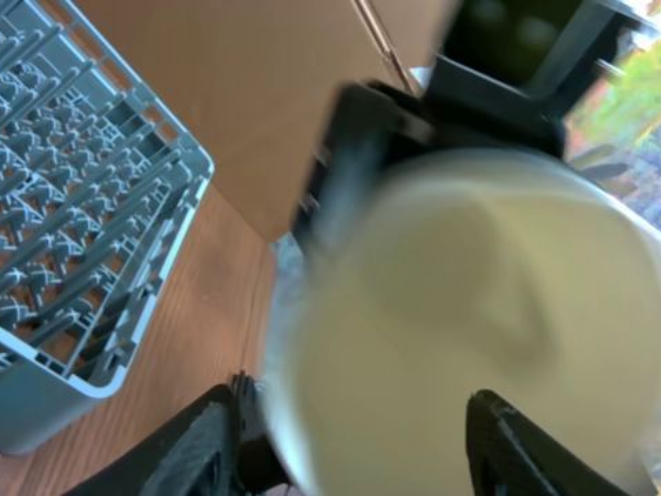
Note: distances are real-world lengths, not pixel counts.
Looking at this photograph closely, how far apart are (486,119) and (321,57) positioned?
68.4 cm

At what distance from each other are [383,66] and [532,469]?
826mm

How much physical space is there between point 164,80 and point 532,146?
30.66 inches

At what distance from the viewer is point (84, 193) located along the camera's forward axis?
58.6 cm

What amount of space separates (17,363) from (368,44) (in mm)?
693

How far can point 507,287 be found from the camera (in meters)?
0.122

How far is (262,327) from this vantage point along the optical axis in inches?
32.50

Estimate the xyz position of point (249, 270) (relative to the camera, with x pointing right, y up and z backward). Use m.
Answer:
(-0.158, -0.045, -0.896)

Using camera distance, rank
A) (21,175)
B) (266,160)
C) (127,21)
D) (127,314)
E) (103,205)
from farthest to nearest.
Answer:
1. (266,160)
2. (127,21)
3. (103,205)
4. (21,175)
5. (127,314)

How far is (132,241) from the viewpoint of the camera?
60.3 cm

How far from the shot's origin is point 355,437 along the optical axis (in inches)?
4.92

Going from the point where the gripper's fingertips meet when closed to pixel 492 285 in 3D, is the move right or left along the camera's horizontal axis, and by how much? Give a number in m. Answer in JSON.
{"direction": "right", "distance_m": 0.041}

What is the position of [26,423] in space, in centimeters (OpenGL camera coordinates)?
(-24.0, -13.9, -36.5)

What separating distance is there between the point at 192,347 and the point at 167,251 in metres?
0.165

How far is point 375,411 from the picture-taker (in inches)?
4.91

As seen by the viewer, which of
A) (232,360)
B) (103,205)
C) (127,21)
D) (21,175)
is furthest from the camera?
(127,21)

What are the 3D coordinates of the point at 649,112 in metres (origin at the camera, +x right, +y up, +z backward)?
(0.636, 0.271, -0.851)

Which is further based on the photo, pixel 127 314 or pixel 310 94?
pixel 310 94

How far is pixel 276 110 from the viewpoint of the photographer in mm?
845

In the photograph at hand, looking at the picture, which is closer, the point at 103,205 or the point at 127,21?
the point at 103,205

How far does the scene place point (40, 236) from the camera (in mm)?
498

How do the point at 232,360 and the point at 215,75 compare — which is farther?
the point at 215,75

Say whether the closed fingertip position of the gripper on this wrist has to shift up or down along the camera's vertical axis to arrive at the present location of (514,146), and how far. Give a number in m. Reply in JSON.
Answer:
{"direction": "up", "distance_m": 0.074}

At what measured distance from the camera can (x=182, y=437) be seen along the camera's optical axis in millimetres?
69

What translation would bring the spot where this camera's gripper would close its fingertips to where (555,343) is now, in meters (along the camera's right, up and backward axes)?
(0.057, 0.008, -0.024)

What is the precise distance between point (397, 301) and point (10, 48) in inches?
23.43

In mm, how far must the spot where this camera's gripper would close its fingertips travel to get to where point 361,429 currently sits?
35
